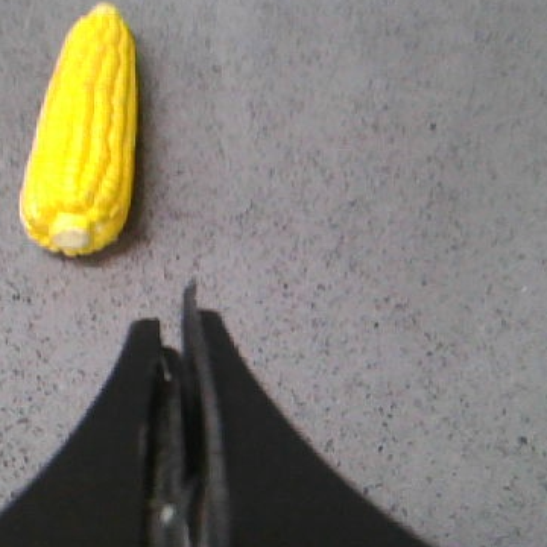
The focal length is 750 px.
Input: Guess how far the corn is from the lens. I need it in inches.
Output: 12.8 in
Input: Looking at the picture, what's the actual width of the corn (inches)?
Output: 1.9 in
